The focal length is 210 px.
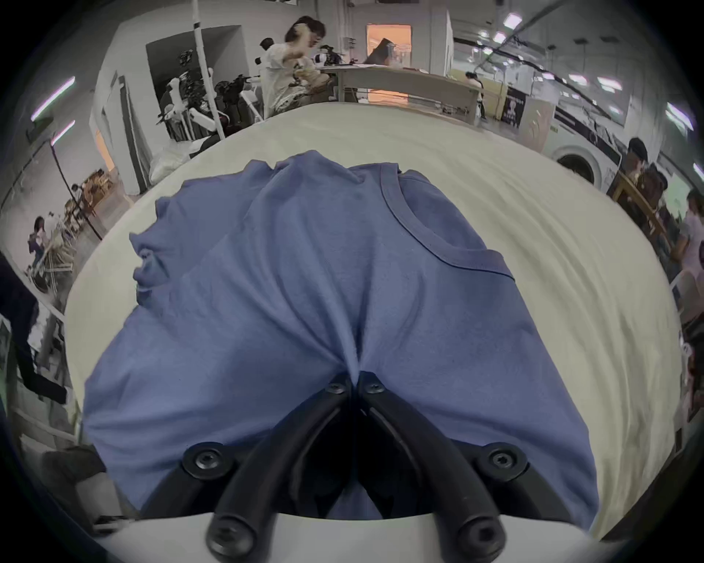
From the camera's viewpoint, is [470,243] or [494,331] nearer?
[494,331]

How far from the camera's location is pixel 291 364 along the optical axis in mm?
133

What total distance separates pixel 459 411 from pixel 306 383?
0.10 m

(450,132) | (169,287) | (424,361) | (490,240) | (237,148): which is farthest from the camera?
(450,132)

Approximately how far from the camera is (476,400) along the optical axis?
114 mm

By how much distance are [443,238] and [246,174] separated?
0.862 ft

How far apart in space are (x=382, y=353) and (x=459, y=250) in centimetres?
12.2

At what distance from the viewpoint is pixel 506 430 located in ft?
0.33

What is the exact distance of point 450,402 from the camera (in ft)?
0.38

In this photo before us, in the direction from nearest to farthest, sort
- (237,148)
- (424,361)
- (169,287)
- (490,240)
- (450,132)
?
(424,361) → (169,287) → (490,240) → (237,148) → (450,132)

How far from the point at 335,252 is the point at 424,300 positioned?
8.4 centimetres

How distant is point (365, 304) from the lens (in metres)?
0.15

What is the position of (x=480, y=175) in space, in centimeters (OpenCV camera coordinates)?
(18.9, -15.7, 24.4)

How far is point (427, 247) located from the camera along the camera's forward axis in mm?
183

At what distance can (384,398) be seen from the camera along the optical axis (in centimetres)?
10.2

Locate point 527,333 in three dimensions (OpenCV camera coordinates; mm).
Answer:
(152, 45, 136)

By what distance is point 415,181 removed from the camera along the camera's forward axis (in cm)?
23.3

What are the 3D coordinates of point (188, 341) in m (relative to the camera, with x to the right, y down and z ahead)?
(-0.138, 0.050, 0.137)

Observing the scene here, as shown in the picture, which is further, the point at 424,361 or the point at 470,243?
the point at 470,243

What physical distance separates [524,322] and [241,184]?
0.36 metres

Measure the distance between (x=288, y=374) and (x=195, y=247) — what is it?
0.18 metres

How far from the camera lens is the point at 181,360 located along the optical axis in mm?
127
